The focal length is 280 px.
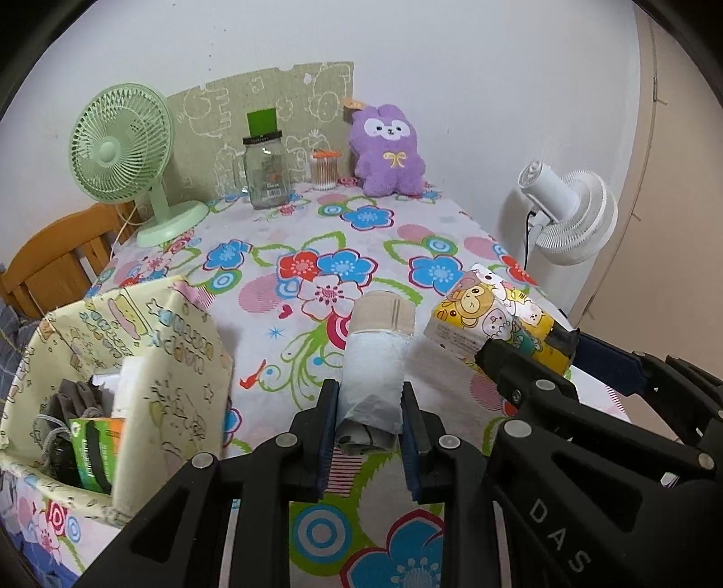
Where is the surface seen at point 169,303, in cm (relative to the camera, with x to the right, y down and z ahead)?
(-11.5, -0.8, 13.5)

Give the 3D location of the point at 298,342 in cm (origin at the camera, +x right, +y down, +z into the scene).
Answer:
(-5.8, 2.3, 24.1)

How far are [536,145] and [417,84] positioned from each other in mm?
400

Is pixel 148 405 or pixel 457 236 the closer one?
pixel 148 405

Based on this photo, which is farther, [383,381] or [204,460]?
[383,381]

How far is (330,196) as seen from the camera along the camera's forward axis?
492mm

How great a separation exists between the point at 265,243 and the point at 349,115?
14.29 inches

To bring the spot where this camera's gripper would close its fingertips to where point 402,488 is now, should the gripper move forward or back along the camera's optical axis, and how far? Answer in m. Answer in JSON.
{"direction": "forward", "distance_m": 0.023}

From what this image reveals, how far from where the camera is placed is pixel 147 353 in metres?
0.108

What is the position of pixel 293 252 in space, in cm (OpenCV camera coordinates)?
(-9.3, -8.4, 34.8)

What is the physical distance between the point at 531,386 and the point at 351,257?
0.938 feet

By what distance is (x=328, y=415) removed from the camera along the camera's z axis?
9.4cm

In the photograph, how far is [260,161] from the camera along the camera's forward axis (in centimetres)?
40.0

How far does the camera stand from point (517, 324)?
11.8 centimetres

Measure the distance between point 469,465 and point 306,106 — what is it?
64.2 cm

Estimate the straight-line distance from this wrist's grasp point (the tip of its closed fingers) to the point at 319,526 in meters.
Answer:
0.099

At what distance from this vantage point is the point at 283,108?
44.8 centimetres

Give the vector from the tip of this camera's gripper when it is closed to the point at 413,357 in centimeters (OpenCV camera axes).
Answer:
(4.1, -0.1, 9.8)

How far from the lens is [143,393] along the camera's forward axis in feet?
0.313

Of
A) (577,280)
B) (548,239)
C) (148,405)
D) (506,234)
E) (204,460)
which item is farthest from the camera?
(577,280)

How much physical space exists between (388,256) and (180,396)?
0.276 metres

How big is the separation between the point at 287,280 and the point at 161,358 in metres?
0.202

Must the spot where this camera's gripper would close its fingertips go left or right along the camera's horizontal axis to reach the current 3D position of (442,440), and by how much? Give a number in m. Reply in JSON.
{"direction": "right", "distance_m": 0.024}

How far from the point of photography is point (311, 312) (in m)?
0.268

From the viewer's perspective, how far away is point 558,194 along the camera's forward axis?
50.0cm

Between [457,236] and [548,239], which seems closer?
[457,236]

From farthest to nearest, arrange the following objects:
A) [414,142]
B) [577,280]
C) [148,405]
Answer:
[577,280]
[414,142]
[148,405]
